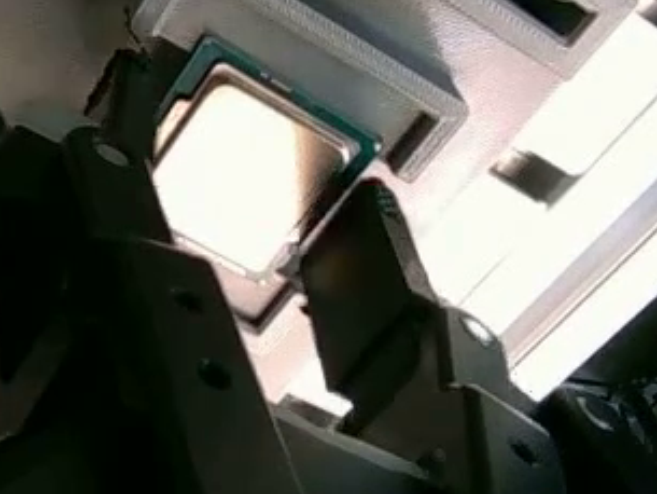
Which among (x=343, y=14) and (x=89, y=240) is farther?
(x=343, y=14)

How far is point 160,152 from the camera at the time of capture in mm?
146

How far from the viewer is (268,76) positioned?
144 mm

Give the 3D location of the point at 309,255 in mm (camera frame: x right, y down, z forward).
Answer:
(-4, 1, 158)

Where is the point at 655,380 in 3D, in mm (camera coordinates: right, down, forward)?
(444, 183, 1269)

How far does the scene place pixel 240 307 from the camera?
0.563 feet

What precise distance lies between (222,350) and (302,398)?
0.414 ft

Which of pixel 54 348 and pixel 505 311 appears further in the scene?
pixel 505 311

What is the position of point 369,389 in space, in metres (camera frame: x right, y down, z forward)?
(0.006, 0.021, 0.130)

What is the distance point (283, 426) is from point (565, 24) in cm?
7.9

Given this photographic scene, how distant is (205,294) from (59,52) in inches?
3.03

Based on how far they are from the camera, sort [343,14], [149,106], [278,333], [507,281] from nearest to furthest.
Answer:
[149,106]
[343,14]
[278,333]
[507,281]

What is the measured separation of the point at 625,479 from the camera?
0.350ft

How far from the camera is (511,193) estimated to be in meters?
0.185

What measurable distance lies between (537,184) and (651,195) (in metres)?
0.024

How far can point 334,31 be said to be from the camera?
14.1cm

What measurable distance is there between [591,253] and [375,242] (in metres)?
0.073

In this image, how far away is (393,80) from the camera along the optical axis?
0.481 ft

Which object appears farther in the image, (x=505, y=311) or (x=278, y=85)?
(x=505, y=311)

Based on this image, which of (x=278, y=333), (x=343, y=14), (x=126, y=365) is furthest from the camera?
(x=278, y=333)

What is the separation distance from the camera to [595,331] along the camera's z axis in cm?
20.8

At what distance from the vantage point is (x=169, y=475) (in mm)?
70

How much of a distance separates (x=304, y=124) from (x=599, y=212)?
7.5 centimetres
